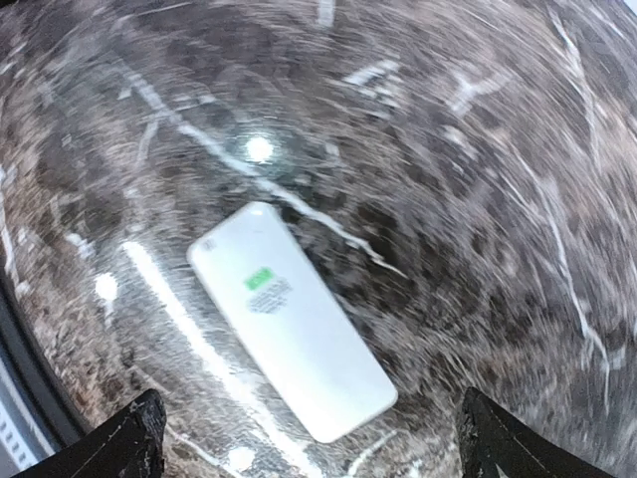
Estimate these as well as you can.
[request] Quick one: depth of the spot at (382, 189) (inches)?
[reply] 8 in
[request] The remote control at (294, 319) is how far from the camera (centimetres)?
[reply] 18 cm
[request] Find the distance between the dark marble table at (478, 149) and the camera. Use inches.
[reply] 8 in
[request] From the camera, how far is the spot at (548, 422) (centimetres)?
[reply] 18 cm
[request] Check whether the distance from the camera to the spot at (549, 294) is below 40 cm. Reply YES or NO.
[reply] YES
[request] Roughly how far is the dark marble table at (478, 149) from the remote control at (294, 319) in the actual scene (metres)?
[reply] 0.16 m
